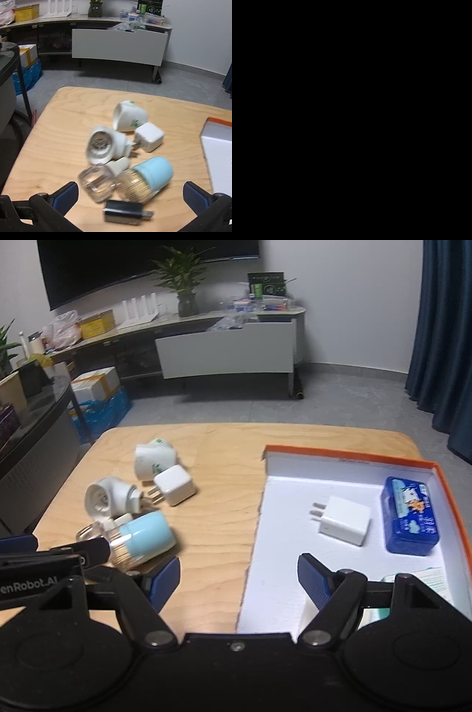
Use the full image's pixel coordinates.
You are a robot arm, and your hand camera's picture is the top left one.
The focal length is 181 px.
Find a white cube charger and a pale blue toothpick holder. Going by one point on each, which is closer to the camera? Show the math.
White cube charger: at (149, 136), depth ≈ 29.7 cm
Pale blue toothpick holder: at (149, 177), depth ≈ 22.1 cm
Comparison: 22.1 < 29.7
Closer to the camera: pale blue toothpick holder
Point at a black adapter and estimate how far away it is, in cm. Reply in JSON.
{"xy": [126, 213], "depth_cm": 19.4}
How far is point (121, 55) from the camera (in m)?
1.07
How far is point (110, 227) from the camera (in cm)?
21.1
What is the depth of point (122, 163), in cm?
25.6
